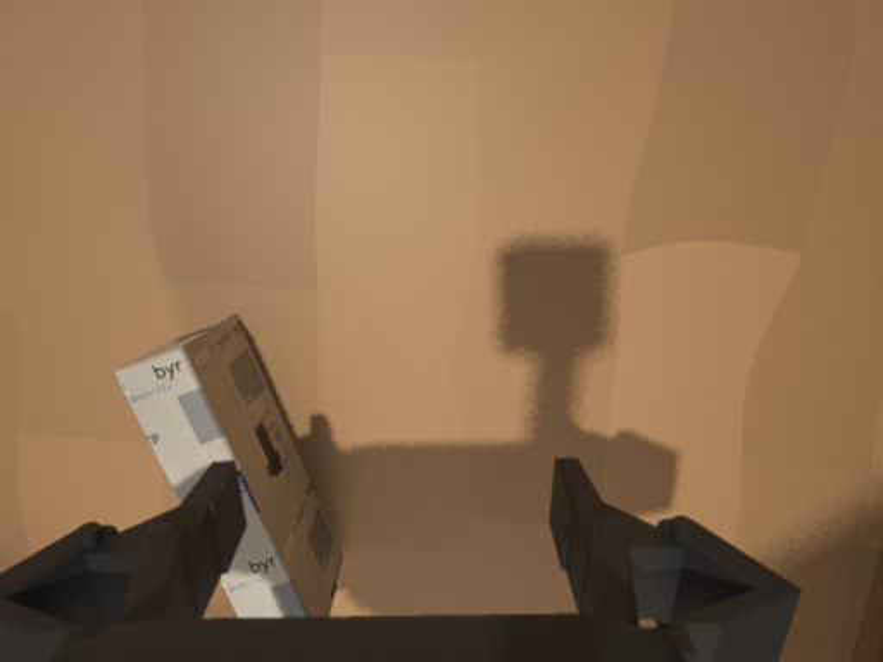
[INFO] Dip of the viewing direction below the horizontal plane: 77°
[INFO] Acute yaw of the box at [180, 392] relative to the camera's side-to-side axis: 71°
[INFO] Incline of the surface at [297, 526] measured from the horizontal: 90°
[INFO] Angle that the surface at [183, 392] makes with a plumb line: 90°
